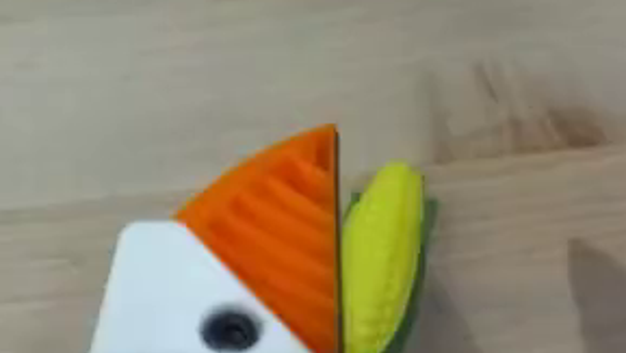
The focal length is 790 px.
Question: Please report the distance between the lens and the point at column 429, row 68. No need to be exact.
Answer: That's 25 centimeters.

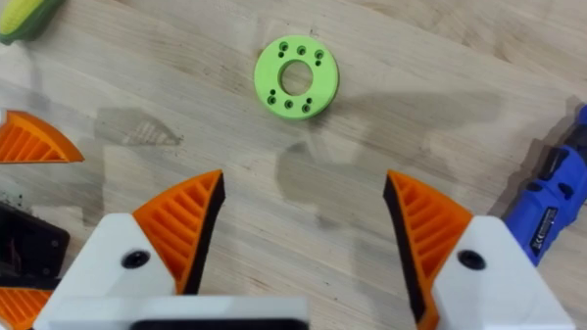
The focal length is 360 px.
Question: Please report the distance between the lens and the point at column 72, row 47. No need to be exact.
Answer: That's 42 centimeters.

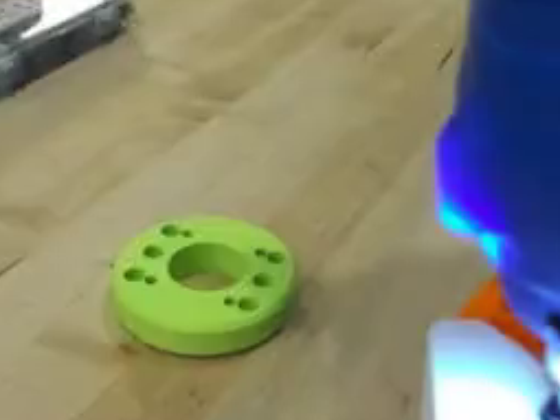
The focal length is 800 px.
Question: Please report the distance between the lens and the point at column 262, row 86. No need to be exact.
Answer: That's 60 centimeters.

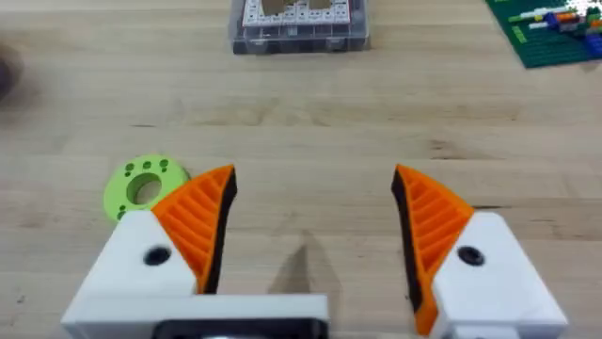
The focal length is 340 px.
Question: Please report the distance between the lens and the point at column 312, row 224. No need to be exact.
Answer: That's 30 centimeters.

